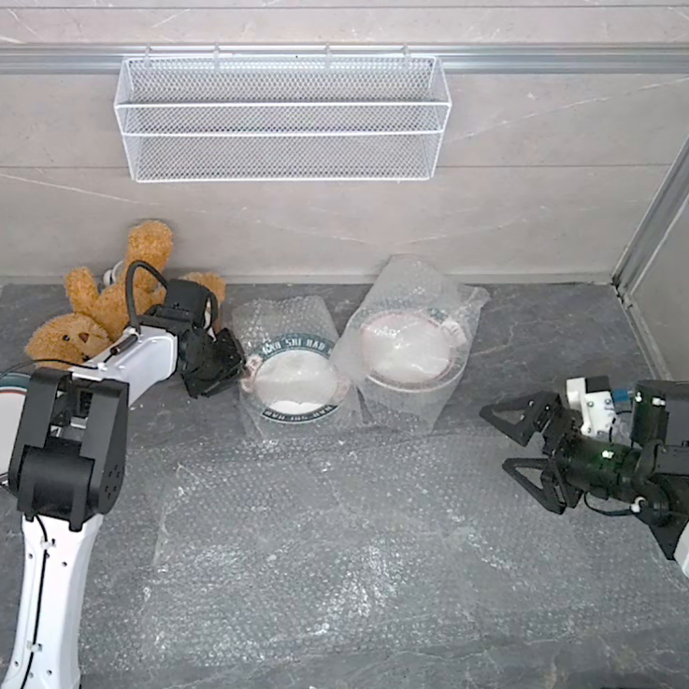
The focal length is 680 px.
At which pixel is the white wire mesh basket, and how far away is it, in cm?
(180, 128), 101.8 cm
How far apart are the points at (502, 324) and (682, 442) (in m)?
0.554
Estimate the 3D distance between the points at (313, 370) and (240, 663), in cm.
43.4
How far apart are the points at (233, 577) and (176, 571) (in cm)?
7.5
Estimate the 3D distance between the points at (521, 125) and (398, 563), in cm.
66.6
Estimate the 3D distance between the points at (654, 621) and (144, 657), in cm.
63.6
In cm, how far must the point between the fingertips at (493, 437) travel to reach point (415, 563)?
20.8
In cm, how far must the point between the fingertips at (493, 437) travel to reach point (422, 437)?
21.1
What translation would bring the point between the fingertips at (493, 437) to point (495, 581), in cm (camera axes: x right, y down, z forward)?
2.7, 19.8, 7.3
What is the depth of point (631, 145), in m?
1.065
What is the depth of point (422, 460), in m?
0.988
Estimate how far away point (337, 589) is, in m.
0.861
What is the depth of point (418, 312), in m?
1.129
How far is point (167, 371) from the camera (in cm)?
81.9
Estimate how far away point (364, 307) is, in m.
1.150
